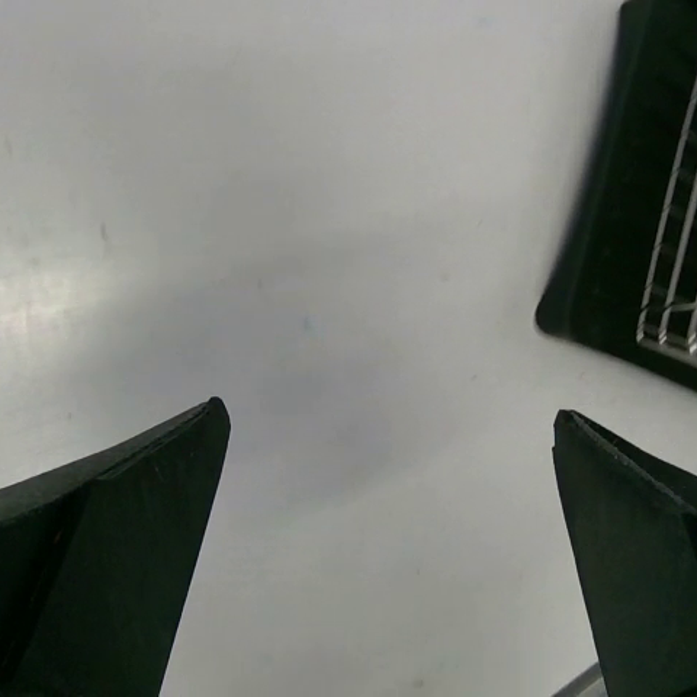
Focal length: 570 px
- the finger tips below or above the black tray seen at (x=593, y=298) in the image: below
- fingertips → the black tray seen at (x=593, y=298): 11.7 inches
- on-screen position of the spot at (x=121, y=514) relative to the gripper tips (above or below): below
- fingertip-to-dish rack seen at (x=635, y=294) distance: 13.0 inches
